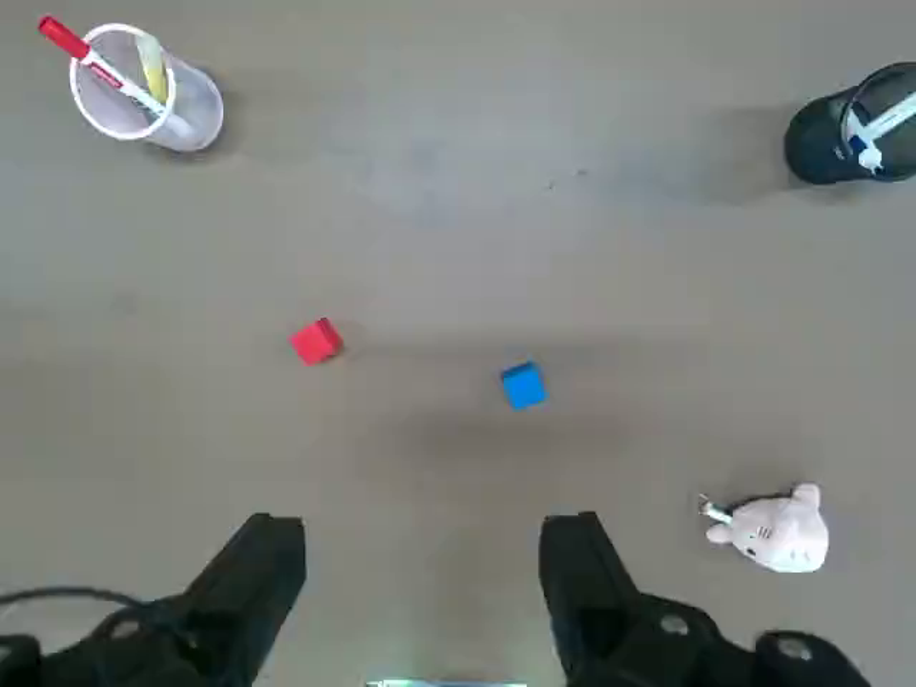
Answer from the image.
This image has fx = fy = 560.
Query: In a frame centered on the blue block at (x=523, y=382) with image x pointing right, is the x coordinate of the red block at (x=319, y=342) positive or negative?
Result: negative
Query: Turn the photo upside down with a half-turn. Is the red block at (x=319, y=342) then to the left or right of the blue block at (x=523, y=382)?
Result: right
